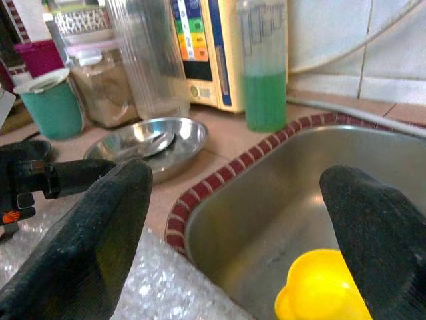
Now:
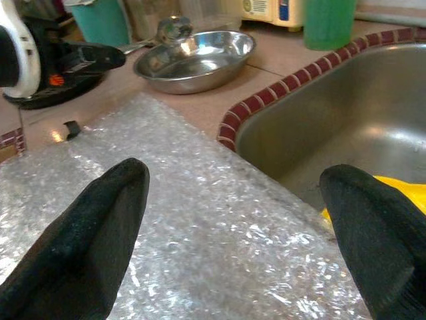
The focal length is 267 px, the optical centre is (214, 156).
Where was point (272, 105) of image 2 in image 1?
[220, 189]
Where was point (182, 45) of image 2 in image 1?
[135, 131]
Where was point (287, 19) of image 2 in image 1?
[230, 104]
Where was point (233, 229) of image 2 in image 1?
out of view
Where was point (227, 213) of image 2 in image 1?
out of view
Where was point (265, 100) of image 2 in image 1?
[213, 185]
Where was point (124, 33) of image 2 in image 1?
[76, 116]
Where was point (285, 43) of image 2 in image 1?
[231, 124]
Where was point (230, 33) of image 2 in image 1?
[179, 118]
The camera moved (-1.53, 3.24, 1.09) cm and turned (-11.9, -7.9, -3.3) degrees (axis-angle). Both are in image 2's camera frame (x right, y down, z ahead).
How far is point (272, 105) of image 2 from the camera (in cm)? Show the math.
Same point in image 1: (220, 189)
Lens distortion: small
Without the rotation = (220, 189) rotated by (11.9, 7.9, 3.3) degrees = (257, 135)
Disparity in y = 135 − 105 = 30 px
Pixels from centre = 135 − 156 = -21 px
Depth = (focal length × move down − pixels from centre × move ahead) ÷ disparity = (267 × 3.24 − (-21) × 1.09) ÷ 30 = (865.08 − (-22.89)) ÷ 30 = 887.97 ÷ 30 = 29.6 cm
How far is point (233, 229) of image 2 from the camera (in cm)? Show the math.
Same point in image 1: out of view, so can't triangulate
Depth ≈ 14.8 cm
